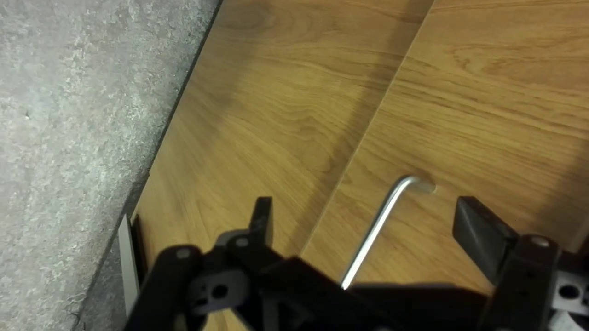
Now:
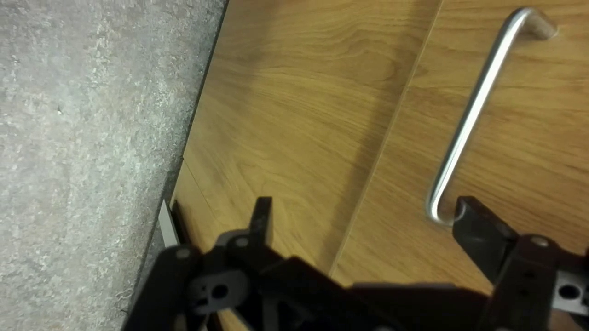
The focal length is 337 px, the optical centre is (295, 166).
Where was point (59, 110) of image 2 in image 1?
[27, 115]
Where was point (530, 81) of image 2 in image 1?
[414, 222]
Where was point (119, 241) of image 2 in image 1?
[77, 246]
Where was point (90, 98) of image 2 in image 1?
[61, 106]
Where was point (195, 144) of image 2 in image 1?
[162, 165]
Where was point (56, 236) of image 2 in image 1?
[11, 237]
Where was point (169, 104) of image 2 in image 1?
[141, 118]
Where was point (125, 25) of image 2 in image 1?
[104, 40]
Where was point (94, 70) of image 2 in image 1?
[67, 79]
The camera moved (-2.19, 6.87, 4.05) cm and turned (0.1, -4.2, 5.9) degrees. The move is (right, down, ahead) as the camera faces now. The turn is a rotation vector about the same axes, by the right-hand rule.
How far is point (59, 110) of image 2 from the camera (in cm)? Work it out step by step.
Match in image 1: (27, 115)
Lens distortion: small
Without the rotation = (27, 115) rotated by (-0.1, 4.2, -5.9) degrees = (62, 143)
Disparity in y = 143 - 110 = 33 px
Pixels from centre = 143 - 166 = -23 px
Depth = (focal length * move down - pixels from centre * move ahead) / disparity = (337 * 6.87 - (-23) * 4.05) / 33 = (2315.19 - (-93.15)) / 33 = 2408.34 / 33 = 73.0 cm
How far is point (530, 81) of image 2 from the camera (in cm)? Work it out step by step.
Match in image 1: (414, 222)
Lens distortion: small
Without the rotation = (414, 222) rotated by (-0.1, 4.2, -5.9) degrees = (448, 210)
Disparity in y = 210 - 81 = 129 px
Pixels from centre = 210 - 166 = 44 px
Depth = (focal length * move down - pixels from centre * move ahead) / disparity = (337 * 6.87 - 44 * 4.05) / 129 = (2315.19 - 178.2) / 129 = 2136.99 / 129 = 16.6 cm
